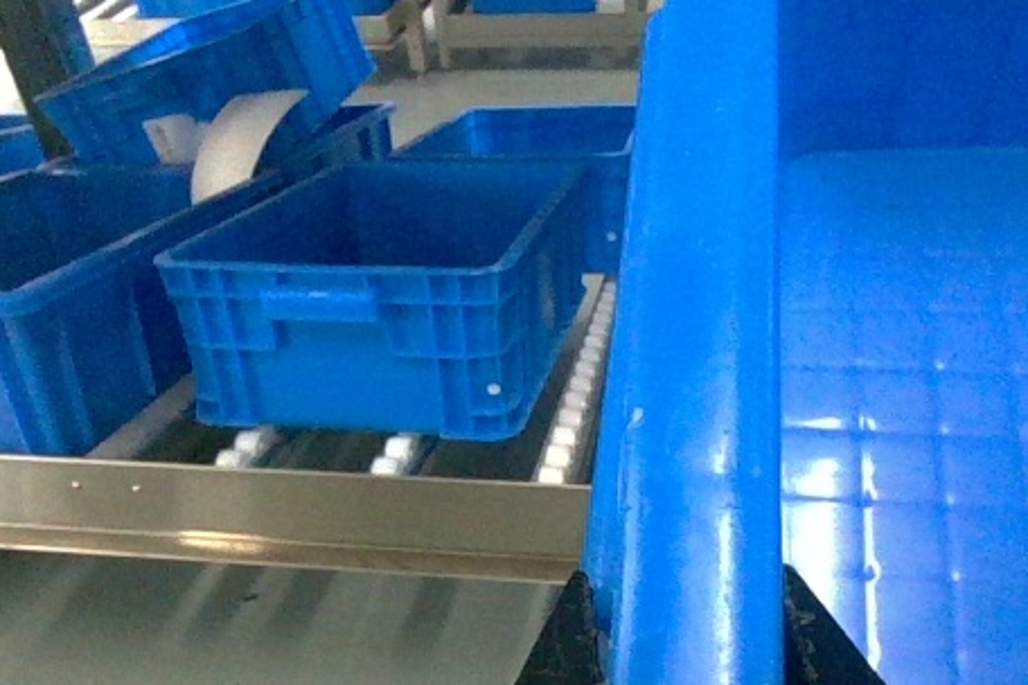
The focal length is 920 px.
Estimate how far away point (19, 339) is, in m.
0.702
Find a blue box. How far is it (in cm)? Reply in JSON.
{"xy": [375, 307], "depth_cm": 73.0}
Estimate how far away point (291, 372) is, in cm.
79.2
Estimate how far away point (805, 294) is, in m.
0.287
